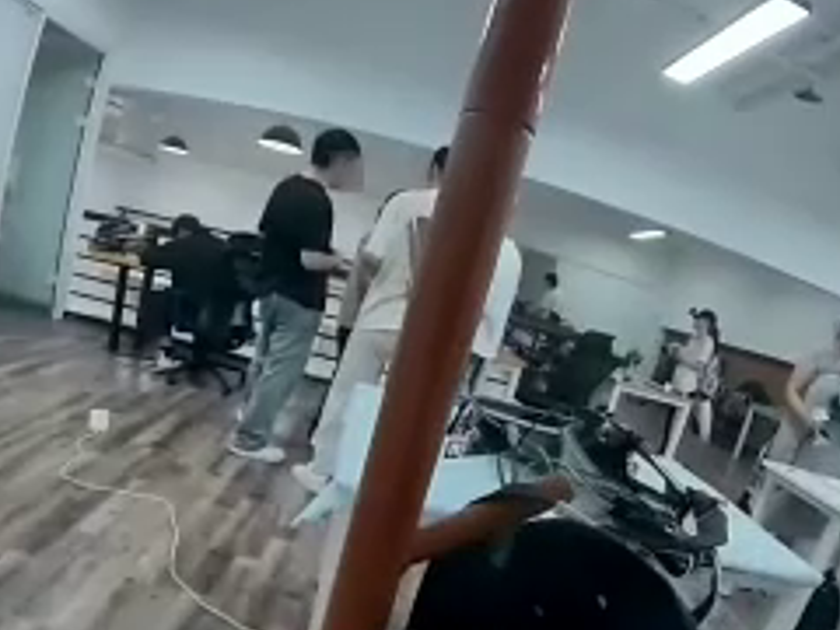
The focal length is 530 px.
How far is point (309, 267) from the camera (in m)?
2.400
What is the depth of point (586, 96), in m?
3.905
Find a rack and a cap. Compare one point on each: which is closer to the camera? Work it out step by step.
Rack: at (502, 162), depth ≈ 19.7 cm
Cap: at (558, 589), depth ≈ 22.8 cm
Depths: 19.7 < 22.8
Closer: rack
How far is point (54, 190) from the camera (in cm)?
389.4
